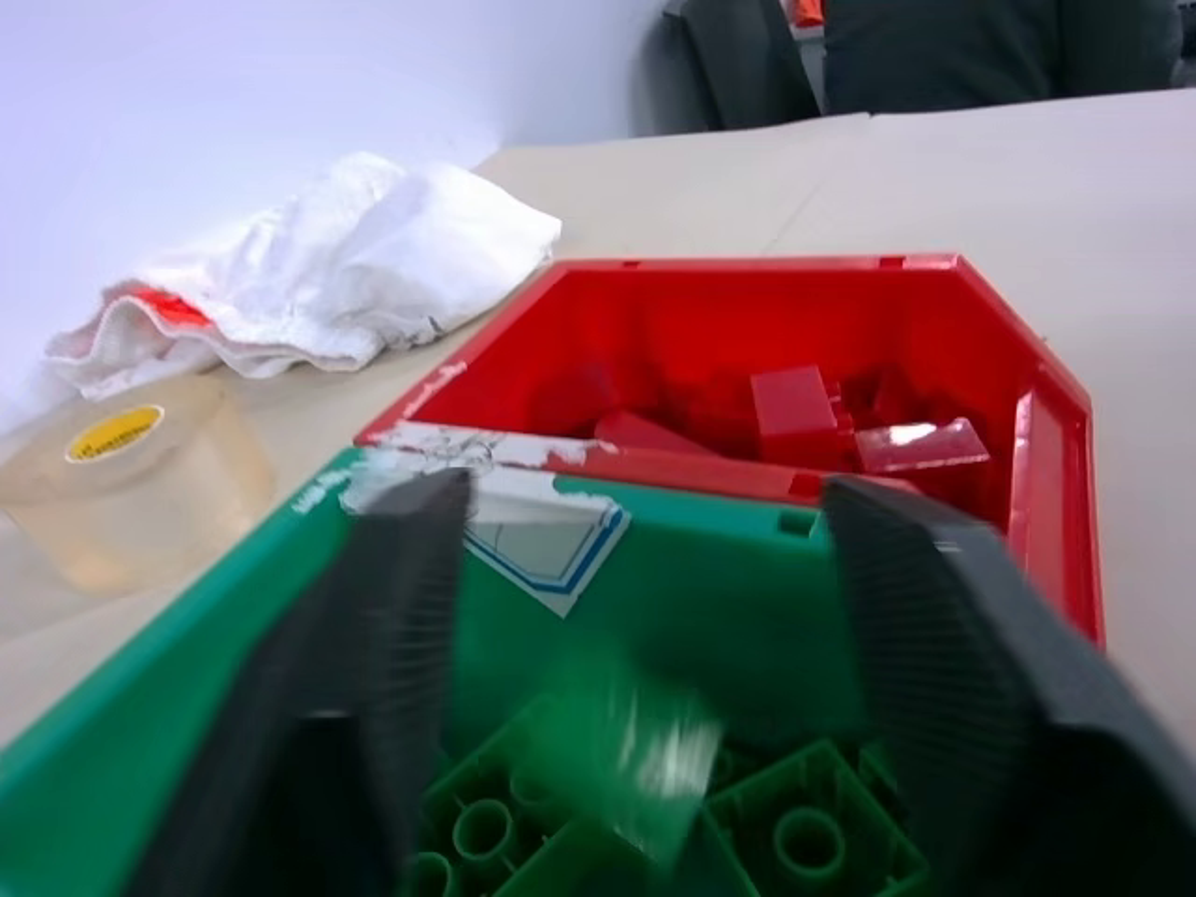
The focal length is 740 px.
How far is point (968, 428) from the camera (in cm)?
19.8
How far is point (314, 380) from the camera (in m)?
0.457
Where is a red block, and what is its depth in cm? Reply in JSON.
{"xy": [795, 412], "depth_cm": 20.8}
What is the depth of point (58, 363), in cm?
47.5
